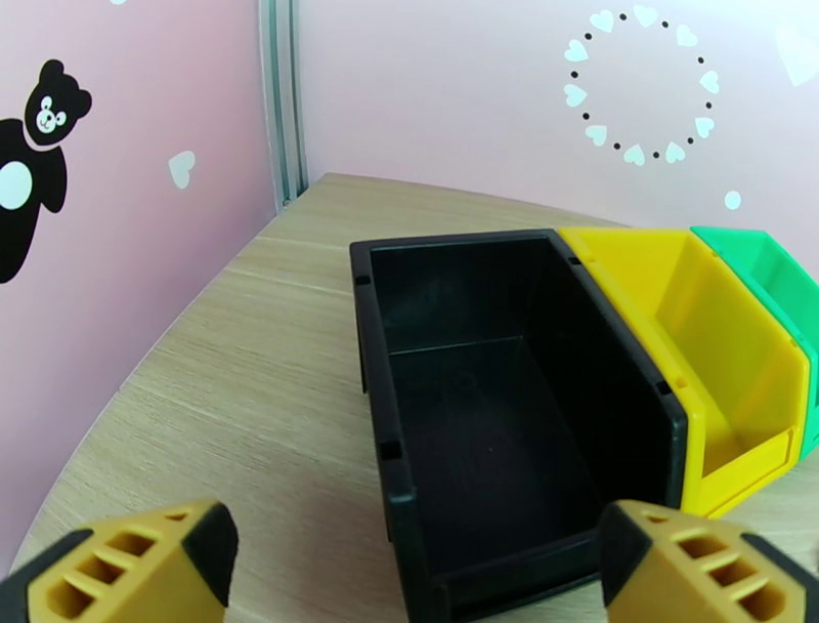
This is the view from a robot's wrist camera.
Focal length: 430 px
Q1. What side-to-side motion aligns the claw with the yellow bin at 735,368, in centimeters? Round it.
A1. 21 centimeters to the right

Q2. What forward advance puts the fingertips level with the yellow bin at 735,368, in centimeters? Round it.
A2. 12 centimeters

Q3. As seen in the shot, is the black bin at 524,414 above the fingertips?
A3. Yes

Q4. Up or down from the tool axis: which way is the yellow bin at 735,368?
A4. Down

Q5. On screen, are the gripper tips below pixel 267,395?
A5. Yes

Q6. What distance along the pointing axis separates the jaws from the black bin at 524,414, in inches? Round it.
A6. 5 inches

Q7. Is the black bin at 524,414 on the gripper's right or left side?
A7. Right

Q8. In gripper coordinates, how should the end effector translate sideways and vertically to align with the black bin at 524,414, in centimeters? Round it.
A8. 6 centimeters to the right / 7 centimeters down

